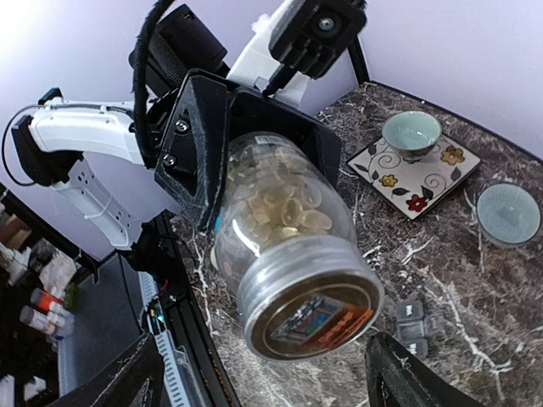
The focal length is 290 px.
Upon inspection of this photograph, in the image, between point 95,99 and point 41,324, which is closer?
point 95,99

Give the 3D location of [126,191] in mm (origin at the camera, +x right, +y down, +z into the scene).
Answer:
(-368, -34, 725)

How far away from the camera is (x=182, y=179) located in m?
0.144

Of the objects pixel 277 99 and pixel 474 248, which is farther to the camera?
pixel 474 248

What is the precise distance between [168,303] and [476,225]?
0.610m

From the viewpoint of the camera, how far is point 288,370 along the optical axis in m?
0.395

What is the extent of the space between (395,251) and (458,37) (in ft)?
1.493

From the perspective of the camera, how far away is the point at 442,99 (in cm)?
59.2

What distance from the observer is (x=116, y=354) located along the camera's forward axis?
1.753 ft

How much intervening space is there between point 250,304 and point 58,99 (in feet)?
1.322

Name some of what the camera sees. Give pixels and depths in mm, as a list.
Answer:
- pill jar (280, 230): 79 mm

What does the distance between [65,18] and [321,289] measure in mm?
696

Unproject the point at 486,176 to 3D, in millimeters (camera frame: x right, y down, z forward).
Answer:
(421, -51, 436)

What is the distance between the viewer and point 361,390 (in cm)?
33.1

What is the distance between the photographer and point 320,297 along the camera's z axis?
64 millimetres

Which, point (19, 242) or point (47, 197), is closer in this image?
point (47, 197)

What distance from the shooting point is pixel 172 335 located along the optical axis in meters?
0.517

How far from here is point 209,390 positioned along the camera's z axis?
1.377ft
